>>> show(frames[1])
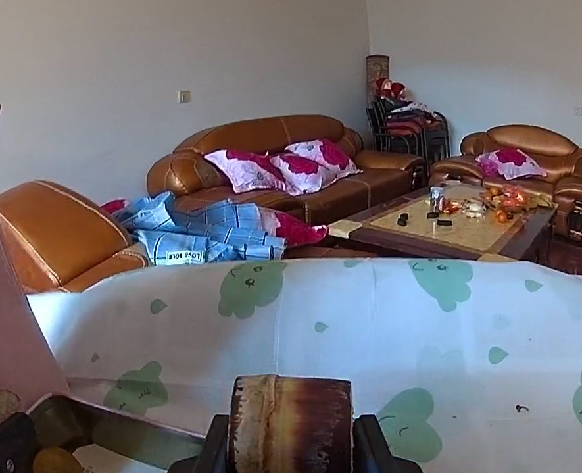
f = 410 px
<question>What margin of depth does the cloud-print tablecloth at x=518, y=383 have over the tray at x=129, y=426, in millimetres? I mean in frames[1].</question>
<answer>45 mm.</answer>
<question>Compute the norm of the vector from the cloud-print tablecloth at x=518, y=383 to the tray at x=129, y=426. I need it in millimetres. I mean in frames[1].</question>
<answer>237 mm.</answer>
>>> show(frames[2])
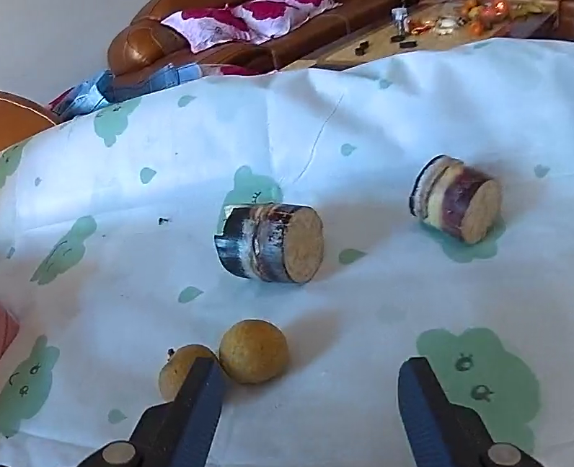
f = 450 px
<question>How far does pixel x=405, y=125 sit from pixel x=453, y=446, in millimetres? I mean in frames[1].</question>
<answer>3877 mm.</answer>
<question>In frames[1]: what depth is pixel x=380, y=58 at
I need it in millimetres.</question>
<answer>4249 mm.</answer>
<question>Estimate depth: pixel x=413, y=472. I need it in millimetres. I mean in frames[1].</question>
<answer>76 mm.</answer>
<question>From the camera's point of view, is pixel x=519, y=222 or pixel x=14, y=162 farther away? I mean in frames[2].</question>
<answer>Pixel x=14, y=162.</answer>
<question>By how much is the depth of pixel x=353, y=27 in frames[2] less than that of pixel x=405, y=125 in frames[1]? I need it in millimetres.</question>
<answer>1187 mm.</answer>
